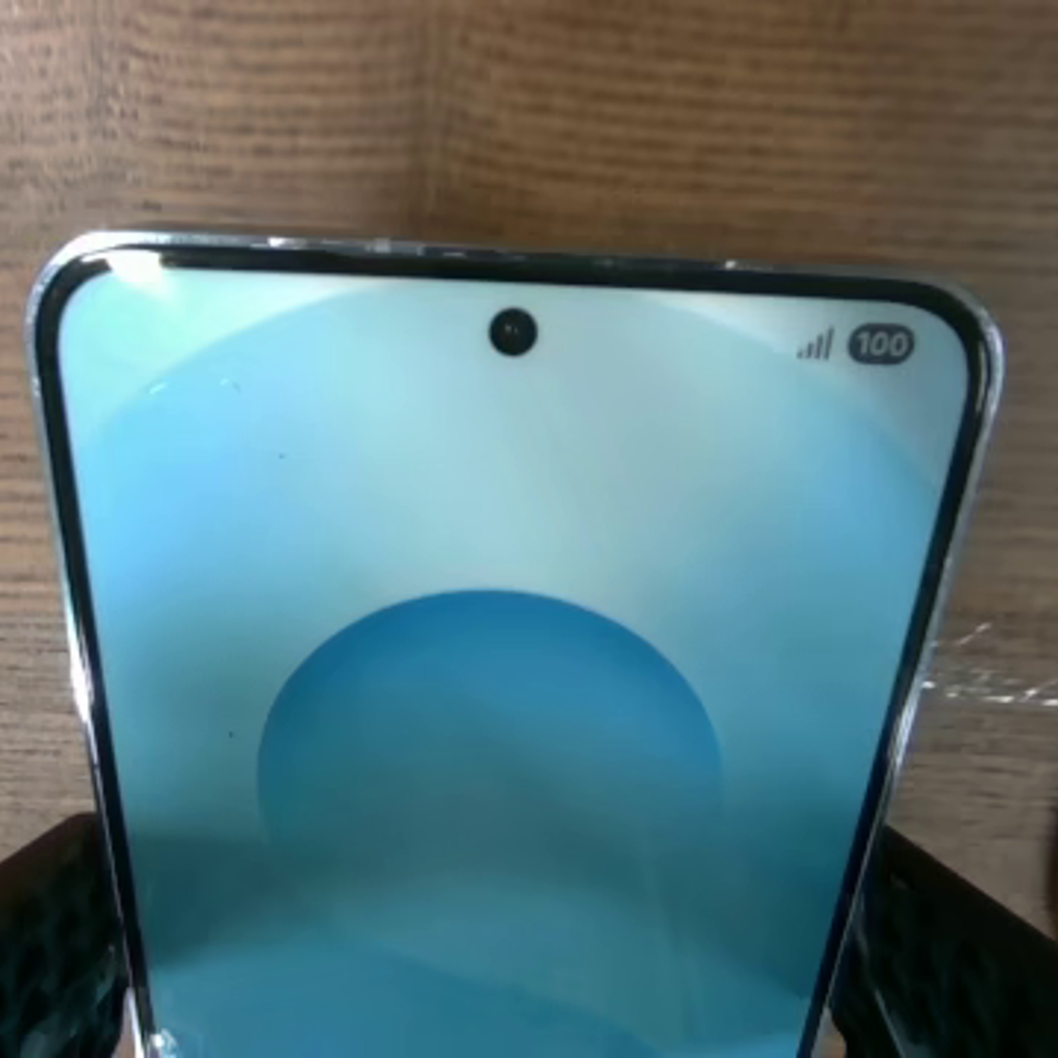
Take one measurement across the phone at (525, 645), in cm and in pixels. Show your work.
True size ≈ 6.9 cm
Edge pixels: (72, 645), (927, 645)
Apparent size = 927 − 72 = 855 px
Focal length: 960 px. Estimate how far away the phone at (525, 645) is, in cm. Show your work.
Depth = focal length × true size ÷ apparent size = 960 × 6.9 ÷ 855 = 7.7 cm
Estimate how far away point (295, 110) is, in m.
0.105
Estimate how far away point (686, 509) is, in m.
0.071
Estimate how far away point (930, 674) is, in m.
0.135
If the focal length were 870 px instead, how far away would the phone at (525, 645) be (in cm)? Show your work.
Depth = focal length × true size ÷ apparent size = 870 × 6.9 ÷ 855 = 7.0 cm
